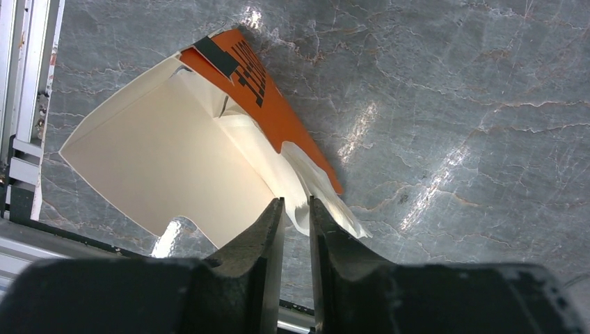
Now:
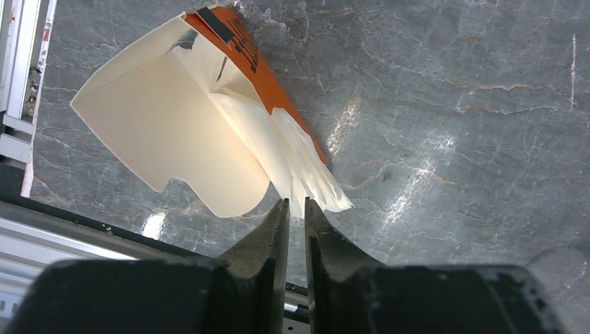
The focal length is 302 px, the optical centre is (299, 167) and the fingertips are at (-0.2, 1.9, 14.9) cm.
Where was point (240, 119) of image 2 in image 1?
[247, 141]
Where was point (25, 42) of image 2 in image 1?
[33, 65]
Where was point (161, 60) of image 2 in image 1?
[165, 85]
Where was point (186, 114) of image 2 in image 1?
[189, 143]
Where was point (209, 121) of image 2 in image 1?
[213, 145]
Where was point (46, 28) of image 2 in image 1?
[53, 53]
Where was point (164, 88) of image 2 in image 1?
[166, 118]
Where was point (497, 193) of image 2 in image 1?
[525, 215]
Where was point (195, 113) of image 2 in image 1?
[199, 140]
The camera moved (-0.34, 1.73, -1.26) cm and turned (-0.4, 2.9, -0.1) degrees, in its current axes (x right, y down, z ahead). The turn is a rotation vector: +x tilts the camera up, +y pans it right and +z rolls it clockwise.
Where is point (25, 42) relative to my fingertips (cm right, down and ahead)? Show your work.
Same point in image 1: (33, 65)
Lens distortion: small
With the camera's turn undone = (33, 65) rotated by (0.4, -2.9, 0.1) degrees = (4, 57)
Shift in x = 4 - 25 = -21 px
Pixels from centre = 4 - 299 = -295 px
Depth = (focal length * move right - pixels from centre * move ahead) / shift = (302 * (-0.34) - (-295) * (-1.26)) / (-21) = (-102.68 - 371.7) / (-21) = -474.38 / (-21) = 22.6 cm
Right of the camera ~ -20.8 cm
Down from the camera ~ -9.5 cm
Offset = (right, down, depth) - fingertips = (-20.8, -9.5, 22.6) - (-0.2, 1.9, 14.9) = (-20.6, -11.4, 7.7) cm
Between the fingers? no
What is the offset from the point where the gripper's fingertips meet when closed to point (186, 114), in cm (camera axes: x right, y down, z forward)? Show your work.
Same point in image 1: (189, 143)
Lens distortion: small
With the camera's turn undone = (189, 143) rotated by (0.4, -2.9, 0.1) degrees = (171, 140)
Shift in y = 140 - 114 = 26 px
Pixels from centre = 140 - 167 = -27 px
Depth = (focal length * move down - pixels from centre * move ahead) / shift = (302 * 1.73 - (-27) * (-1.26)) / 26 = (522.46 - 34.02) / 26 = 488.44 / 26 = 18.8 cm
Right of the camera = (x - centre x) * depth / focal length = (186 - 299) * 18.8 / 302 = -7.0 cm
Down from the camera = (y - centre y) * depth / focal length = (114 - 167) * 18.8 / 302 = -3.3 cm
Offset = (right, down, depth) - fingertips = (-7.0, -3.3, 18.8) - (-0.2, 1.9, 14.9) = (-6.8, -5.2, 3.9) cm
Between the fingers? no
